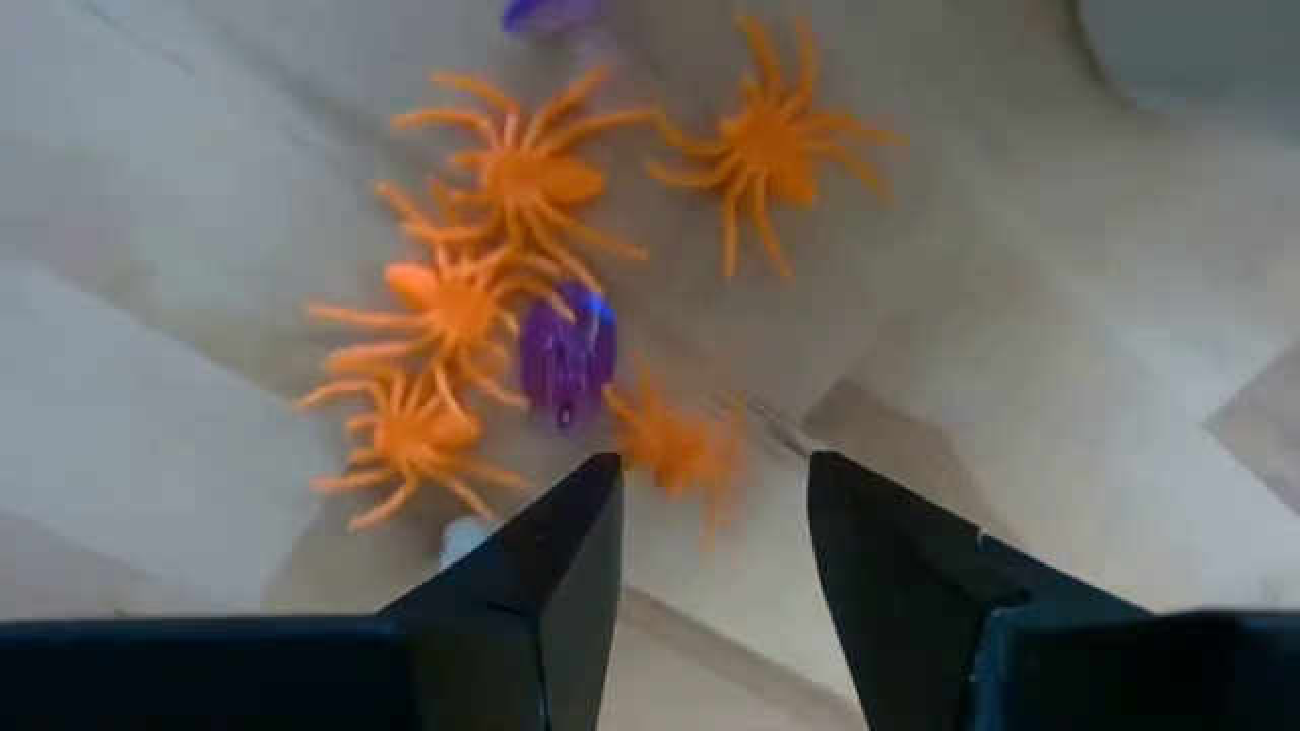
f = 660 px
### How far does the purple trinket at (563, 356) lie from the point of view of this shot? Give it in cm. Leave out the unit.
10.3

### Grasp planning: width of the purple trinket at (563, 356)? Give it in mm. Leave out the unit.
15

